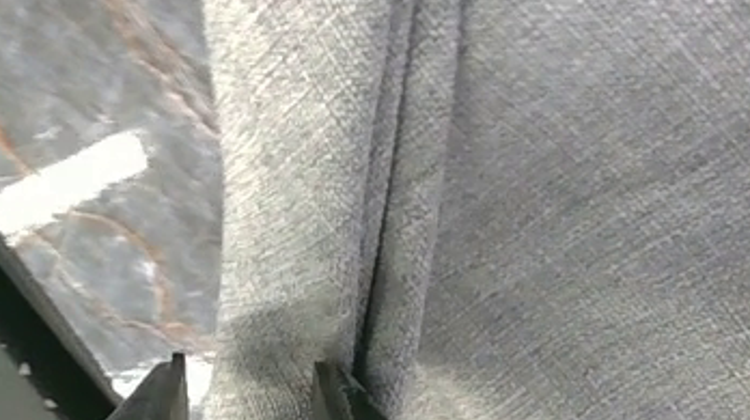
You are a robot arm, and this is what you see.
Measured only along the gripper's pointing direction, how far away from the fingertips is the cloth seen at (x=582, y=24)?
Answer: 2.6 centimeters
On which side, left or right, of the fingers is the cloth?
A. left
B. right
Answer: B
